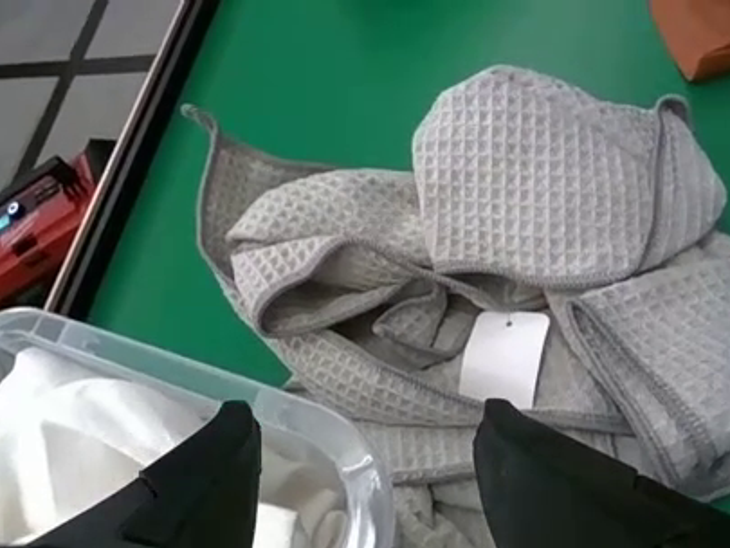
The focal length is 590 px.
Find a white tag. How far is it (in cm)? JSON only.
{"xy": [505, 354], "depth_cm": 27.6}
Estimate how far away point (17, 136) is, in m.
2.01
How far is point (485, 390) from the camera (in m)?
0.27
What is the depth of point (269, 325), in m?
0.30
